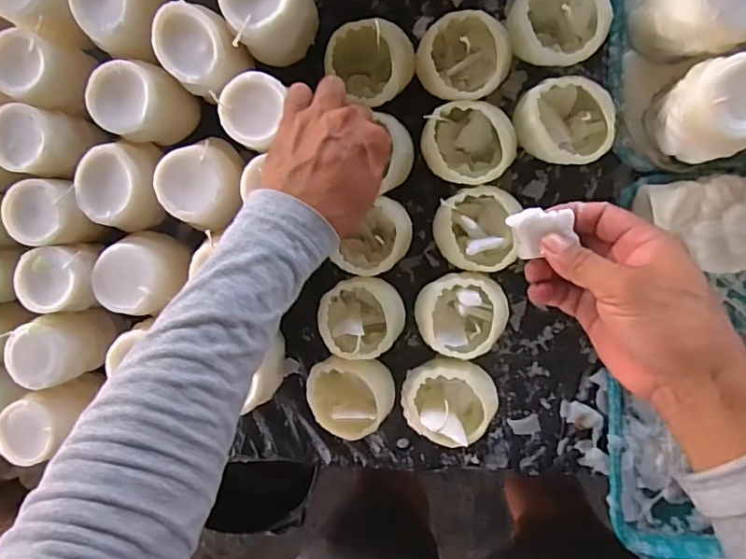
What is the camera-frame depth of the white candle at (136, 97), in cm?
47.2
